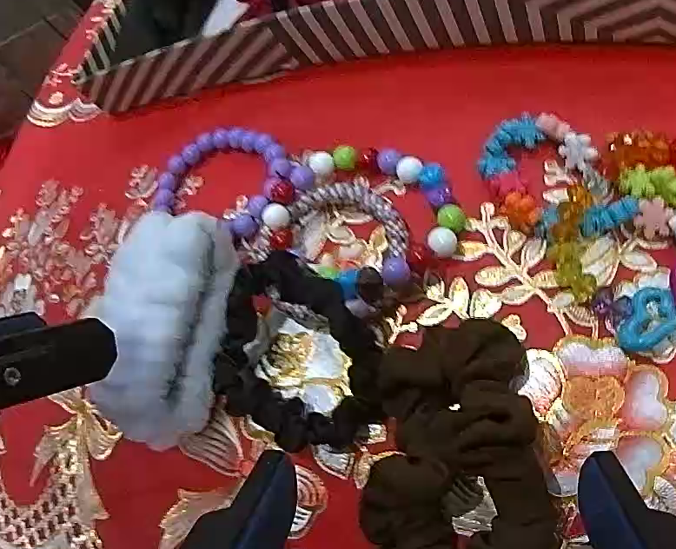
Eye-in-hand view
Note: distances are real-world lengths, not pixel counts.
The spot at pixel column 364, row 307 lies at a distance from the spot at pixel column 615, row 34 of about 14 cm.
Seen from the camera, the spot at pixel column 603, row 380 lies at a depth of 14 cm.
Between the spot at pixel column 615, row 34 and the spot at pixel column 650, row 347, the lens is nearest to the spot at pixel column 650, row 347.
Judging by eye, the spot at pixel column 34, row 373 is 13 cm from the camera.
